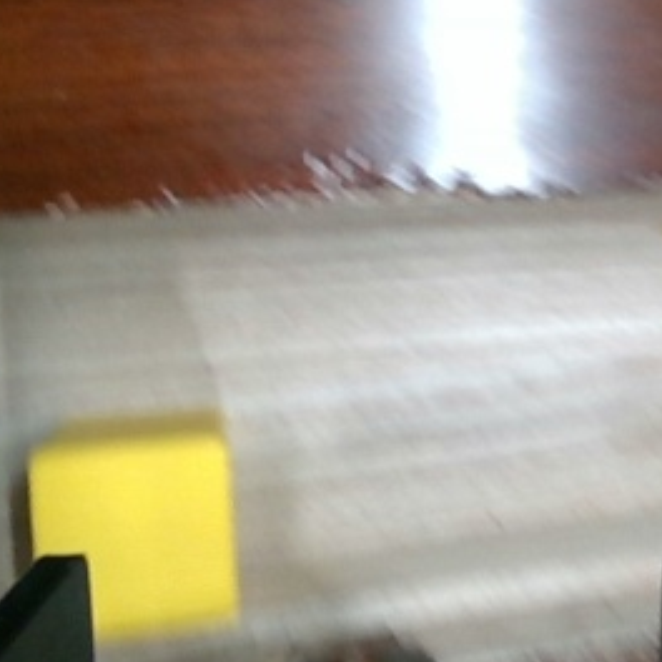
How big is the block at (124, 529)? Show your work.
Real size ≈ 6.1 cm
Endpoints: (118, 420), (132, 640)
Size in the image = √((132 - 118)² + (640 - 420)²) = 220 px
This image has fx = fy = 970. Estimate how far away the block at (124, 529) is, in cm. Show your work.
Depth = focal length × real size / size in the image = 970 × 6.1 / 220 = 26.9 cm
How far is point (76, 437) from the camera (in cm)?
28.0
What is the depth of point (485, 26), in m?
0.230
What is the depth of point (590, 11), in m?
0.236
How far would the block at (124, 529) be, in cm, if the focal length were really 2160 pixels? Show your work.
Depth = focal length × real size / size in the image = 2160 × 6.1 / 220 = 59.9 cm
